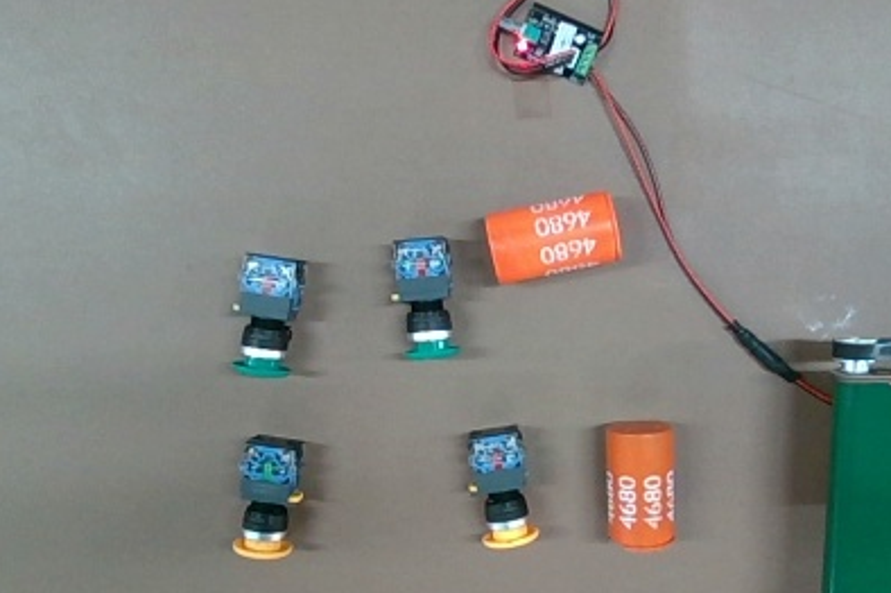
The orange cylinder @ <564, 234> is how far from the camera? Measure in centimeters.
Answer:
around 54.3 cm
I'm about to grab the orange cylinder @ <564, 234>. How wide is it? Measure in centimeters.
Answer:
around 4.5 cm
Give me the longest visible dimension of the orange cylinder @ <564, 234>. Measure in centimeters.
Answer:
around 8.0 cm
